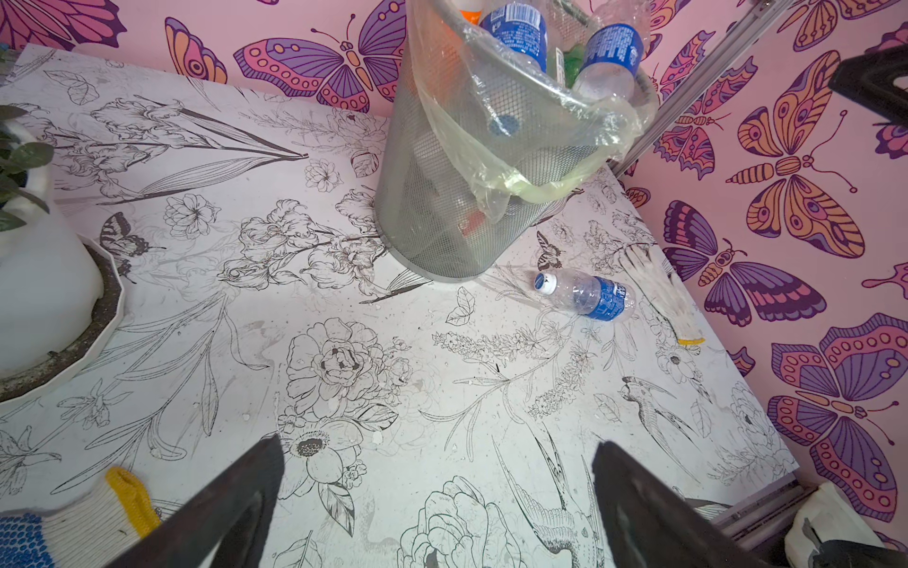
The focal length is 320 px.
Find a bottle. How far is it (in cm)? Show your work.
Location: (578, 292)
Edges: (579, 313), (590, 275)
Size in the image = √((590 - 579)² + (313 - 275)²) = 40 px
Actual size ≈ 6.3 cm
Distance = focal length × actual size / size in the image = 320 × 6.3 / 40 = 50.4 cm
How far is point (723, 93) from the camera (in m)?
0.675
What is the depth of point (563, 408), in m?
0.438
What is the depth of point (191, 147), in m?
0.433
